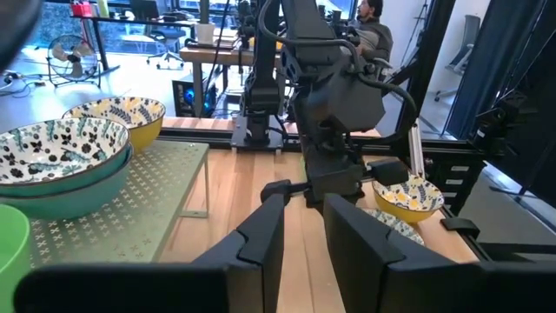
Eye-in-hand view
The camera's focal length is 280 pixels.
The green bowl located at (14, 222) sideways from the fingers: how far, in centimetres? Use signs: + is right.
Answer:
-21.3
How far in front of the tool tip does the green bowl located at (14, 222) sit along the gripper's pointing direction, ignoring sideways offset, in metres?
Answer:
0.086
